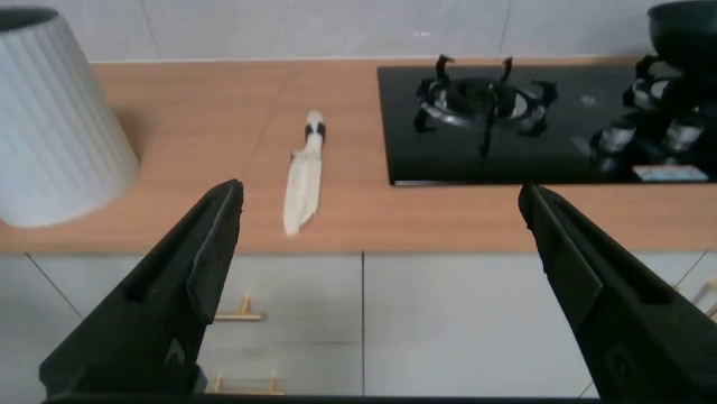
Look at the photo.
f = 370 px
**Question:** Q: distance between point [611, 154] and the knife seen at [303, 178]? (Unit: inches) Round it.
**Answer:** 18

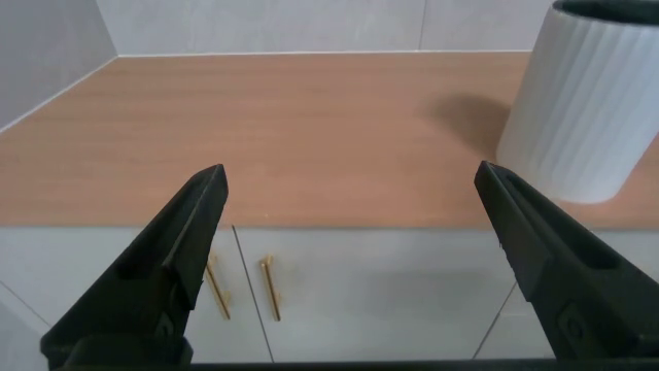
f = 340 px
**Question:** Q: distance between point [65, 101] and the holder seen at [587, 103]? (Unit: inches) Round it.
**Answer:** 35

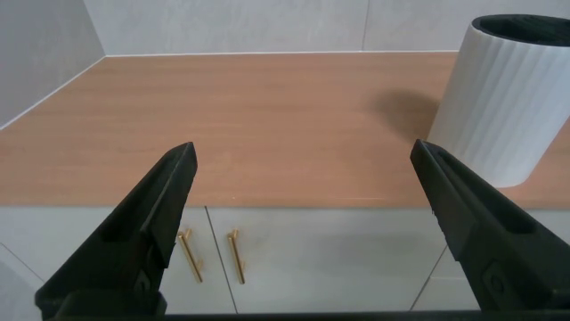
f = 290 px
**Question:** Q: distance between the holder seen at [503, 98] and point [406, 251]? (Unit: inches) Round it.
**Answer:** 12

